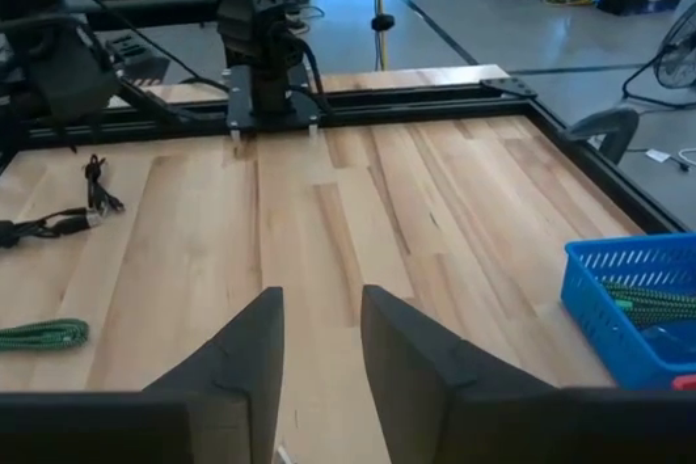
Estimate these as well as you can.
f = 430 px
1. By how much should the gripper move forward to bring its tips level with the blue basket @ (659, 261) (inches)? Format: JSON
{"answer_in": 8.8}
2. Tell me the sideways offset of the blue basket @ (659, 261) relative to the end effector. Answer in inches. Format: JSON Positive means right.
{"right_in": 11.8}
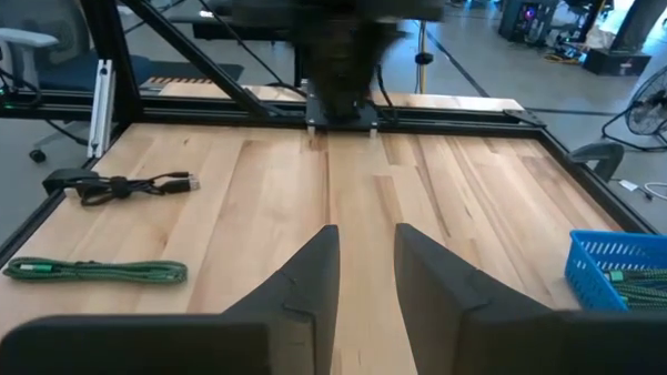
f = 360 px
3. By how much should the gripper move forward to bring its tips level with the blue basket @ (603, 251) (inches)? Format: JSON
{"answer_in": 9.2}
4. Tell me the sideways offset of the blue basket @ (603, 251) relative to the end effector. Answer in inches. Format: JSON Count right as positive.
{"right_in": 10.8}
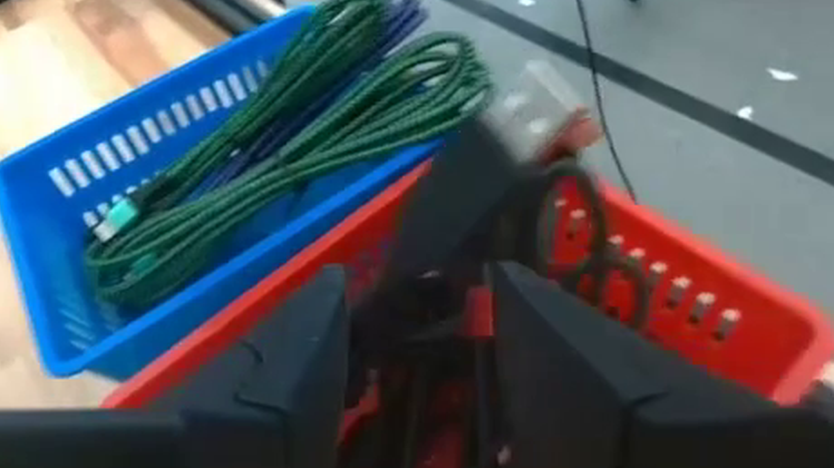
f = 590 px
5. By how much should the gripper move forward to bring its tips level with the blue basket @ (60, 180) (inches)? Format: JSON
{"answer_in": 5.1}
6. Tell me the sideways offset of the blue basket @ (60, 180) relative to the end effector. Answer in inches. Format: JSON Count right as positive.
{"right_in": -5.4}
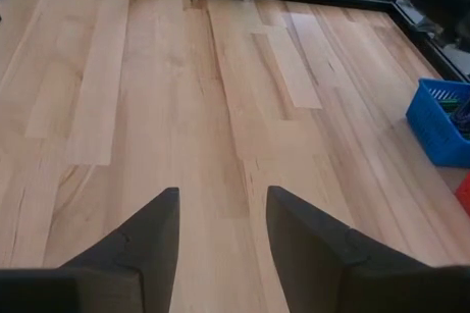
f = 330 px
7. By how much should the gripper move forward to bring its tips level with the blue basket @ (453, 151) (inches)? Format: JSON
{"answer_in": 10.2}
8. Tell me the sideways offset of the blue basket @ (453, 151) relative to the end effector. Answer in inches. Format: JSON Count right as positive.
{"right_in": 11.3}
